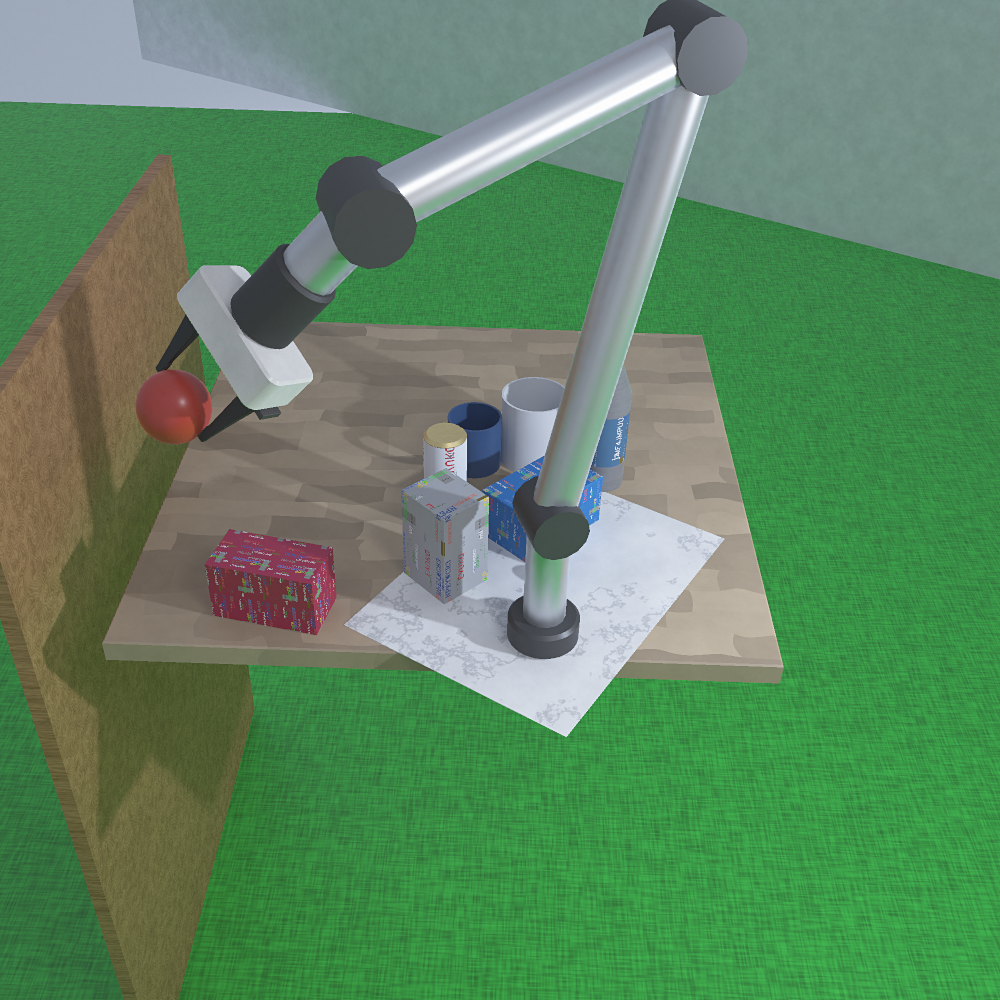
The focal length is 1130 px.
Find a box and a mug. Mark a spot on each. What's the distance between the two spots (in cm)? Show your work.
Box: at (445, 534), depth ~ 126.0 cm
Mug: at (525, 425), depth ~ 148.6 cm
Gap in the image plane ~ 16.5 cm
Depth gap = 148.6 - 126.0 = 22.6 cm
Total distance = sqrt(gap in the image plane**2 + depth gap**2) = sqrt(16.5**2 + 22.6**2) = 28.0 cm
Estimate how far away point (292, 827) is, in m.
2.20
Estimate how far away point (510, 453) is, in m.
1.53
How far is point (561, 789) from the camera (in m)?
2.29
